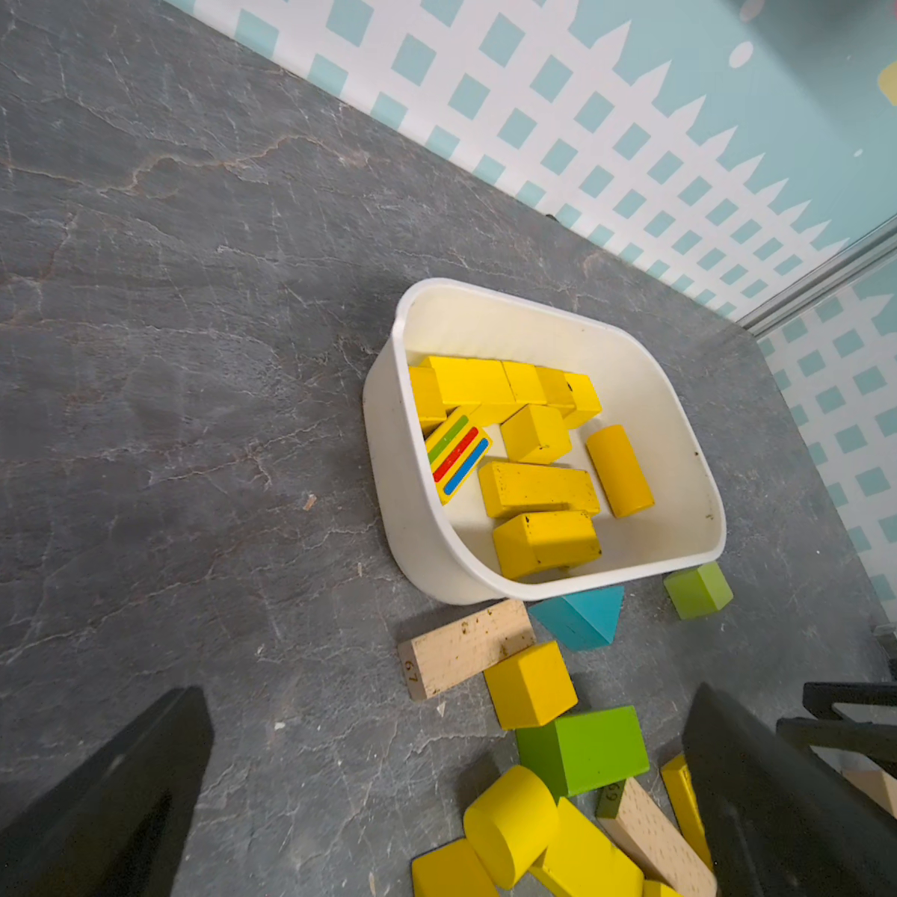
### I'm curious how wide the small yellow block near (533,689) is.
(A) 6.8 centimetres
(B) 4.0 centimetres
B

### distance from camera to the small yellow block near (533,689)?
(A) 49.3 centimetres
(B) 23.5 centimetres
B

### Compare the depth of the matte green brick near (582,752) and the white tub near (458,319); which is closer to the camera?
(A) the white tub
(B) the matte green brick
B

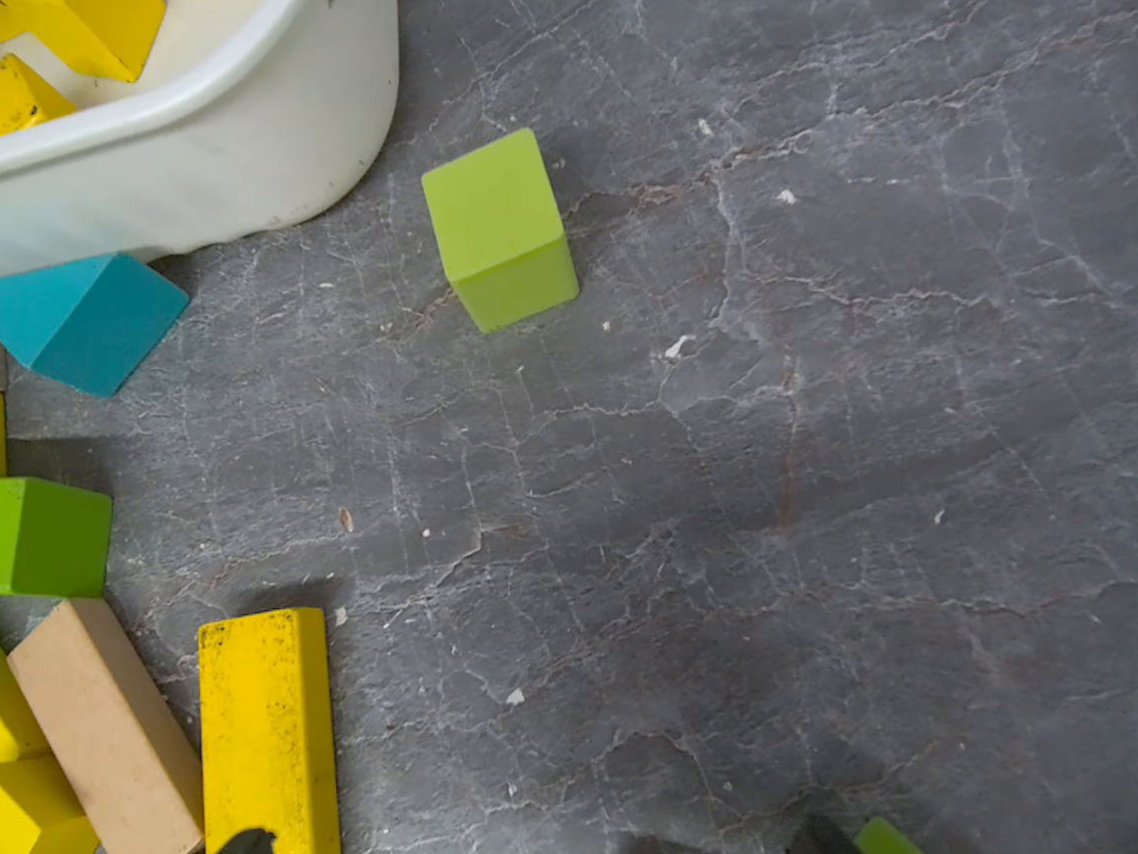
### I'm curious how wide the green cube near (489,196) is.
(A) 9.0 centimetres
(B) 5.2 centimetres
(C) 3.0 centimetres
C

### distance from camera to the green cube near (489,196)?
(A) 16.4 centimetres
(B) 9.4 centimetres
A

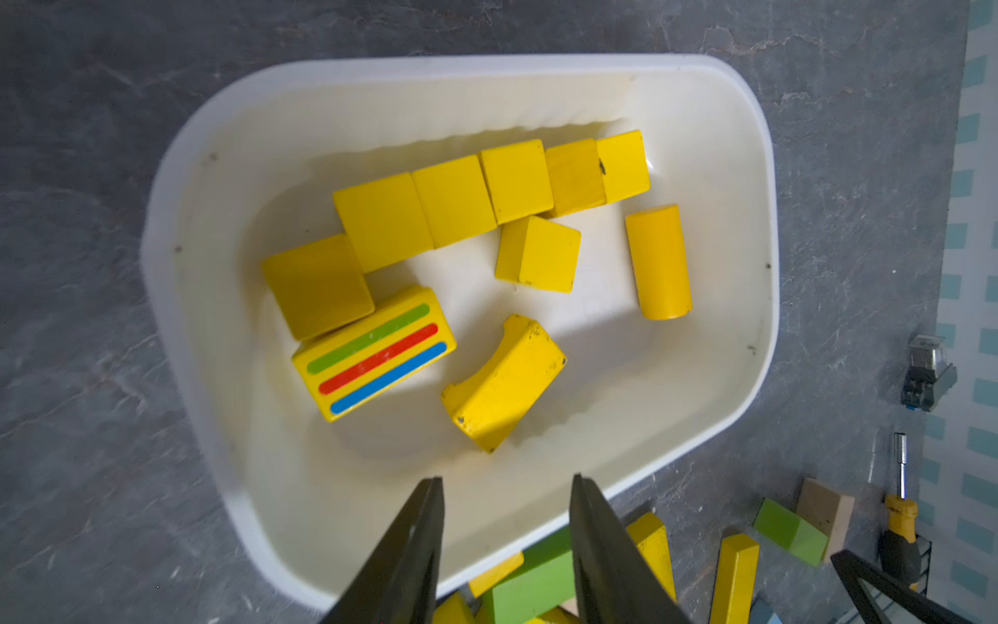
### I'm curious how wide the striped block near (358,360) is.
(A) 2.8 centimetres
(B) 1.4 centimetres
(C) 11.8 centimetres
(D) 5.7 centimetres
A

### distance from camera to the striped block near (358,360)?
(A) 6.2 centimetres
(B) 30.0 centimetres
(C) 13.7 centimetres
C

